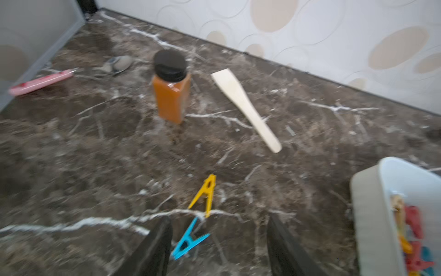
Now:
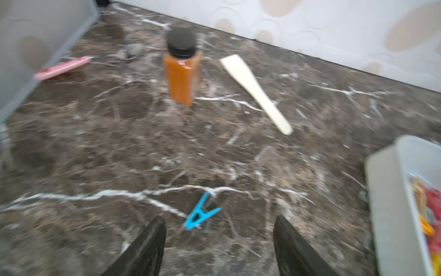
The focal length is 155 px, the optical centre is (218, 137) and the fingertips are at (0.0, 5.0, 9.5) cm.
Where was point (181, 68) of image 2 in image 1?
[170, 91]
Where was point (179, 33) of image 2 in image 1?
[168, 56]
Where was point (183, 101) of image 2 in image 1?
[172, 119]
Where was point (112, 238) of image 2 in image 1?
[93, 272]
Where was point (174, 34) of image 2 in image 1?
[163, 57]
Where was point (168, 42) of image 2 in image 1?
[156, 63]
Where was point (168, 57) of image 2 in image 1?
[157, 79]
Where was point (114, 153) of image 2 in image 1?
[98, 176]
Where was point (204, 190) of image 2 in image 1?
[193, 215]
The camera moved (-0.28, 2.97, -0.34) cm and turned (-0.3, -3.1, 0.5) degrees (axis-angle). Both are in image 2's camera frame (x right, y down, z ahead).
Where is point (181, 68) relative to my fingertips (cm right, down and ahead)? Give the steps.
In image 1: (170, 91)
Lens distortion: small, but non-square pixels can throw off triangulation
Depth by eye ~ 21.5 cm
Right of the camera ~ -5.2 cm
Down from the camera ~ -8.9 cm
Offset = (right, down, depth) - fingertips = (-5.2, -8.9, 21.5) - (0.0, 5.0, 9.5) = (-5.2, -13.9, 12.0) cm
Between the fingers? no
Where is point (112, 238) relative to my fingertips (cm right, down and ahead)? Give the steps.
In image 1: (93, 272)
Lens distortion: small
With the camera's turn undone = (93, 272) rotated by (0.3, 3.1, -0.5) degrees = (108, 266)
Shift in y = 266 - 238 = 28 px
Pixels from centre = 266 - 137 = 129 px
Depth = (focal length * move down - pixels from centre * move ahead) / shift = (155 * 2.97 - 129 * (-0.34)) / 28 = (460.35 - (-43.86)) / 28 = 504.21 / 28 = 18.0 cm
Right of the camera ~ -12.4 cm
Down from the camera ~ 11.0 cm
Offset = (right, down, depth) - fingertips = (-12.4, 11.0, 18.0) - (0.0, 5.0, 9.5) = (-12.4, 6.0, 8.5) cm
Between the fingers? no
